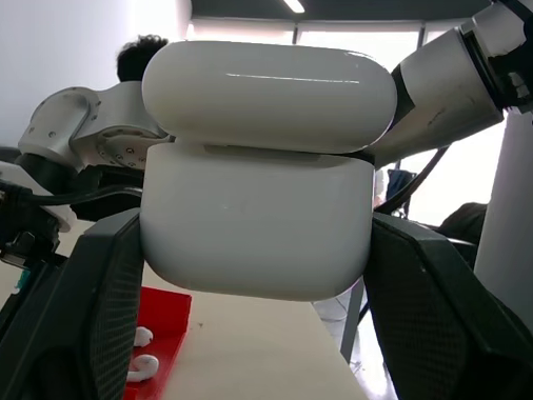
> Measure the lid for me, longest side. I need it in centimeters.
The estimate for the length of the lid is 5.0 centimeters.
